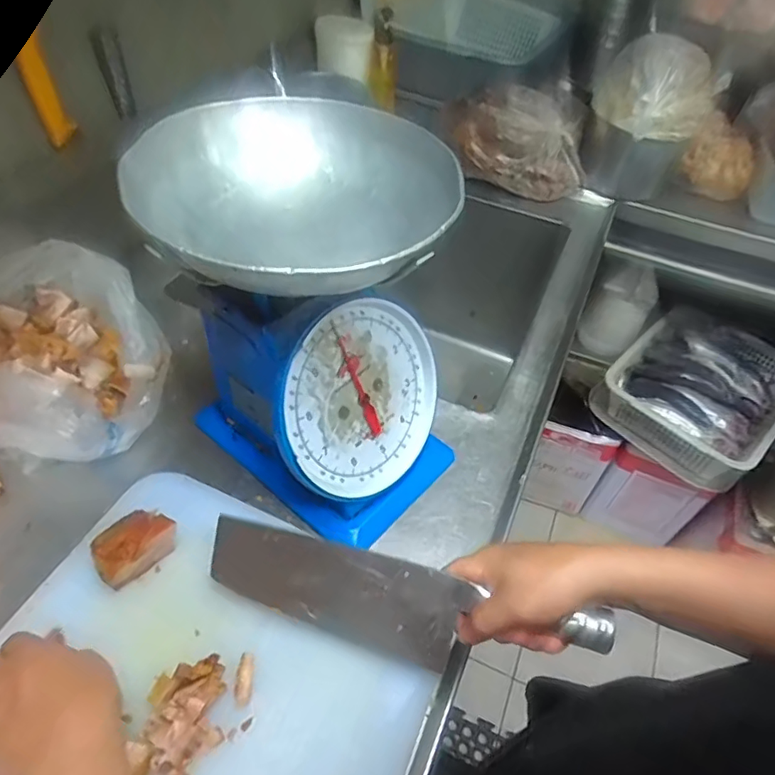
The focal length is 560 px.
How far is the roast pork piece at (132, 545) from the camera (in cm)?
49.8
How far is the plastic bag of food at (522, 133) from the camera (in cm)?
104.1
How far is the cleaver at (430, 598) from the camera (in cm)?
46.4
